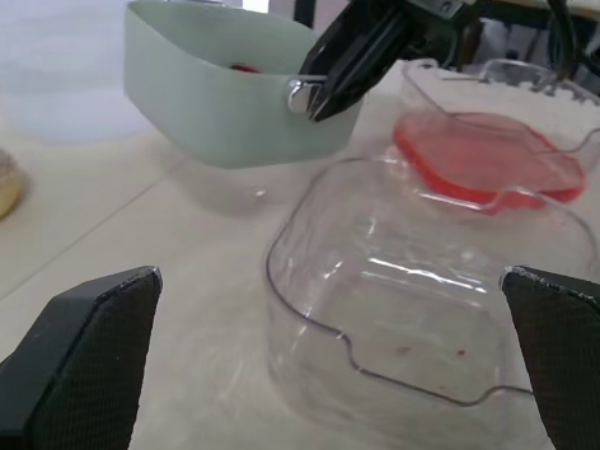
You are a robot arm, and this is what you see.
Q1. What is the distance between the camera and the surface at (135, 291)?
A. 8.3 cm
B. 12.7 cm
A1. A

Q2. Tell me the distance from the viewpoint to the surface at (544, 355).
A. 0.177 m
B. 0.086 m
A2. B

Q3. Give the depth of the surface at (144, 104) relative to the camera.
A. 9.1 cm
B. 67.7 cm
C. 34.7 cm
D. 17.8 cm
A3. C

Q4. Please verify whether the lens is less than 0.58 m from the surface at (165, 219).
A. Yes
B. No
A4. A

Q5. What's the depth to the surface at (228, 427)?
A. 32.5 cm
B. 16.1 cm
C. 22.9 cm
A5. C

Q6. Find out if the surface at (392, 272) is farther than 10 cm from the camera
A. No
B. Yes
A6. B

